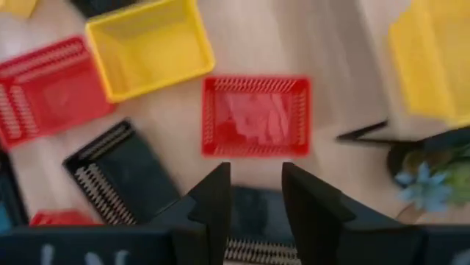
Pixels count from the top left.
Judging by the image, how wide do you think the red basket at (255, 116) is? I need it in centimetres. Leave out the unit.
15.9
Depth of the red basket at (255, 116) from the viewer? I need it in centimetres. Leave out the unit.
38.0
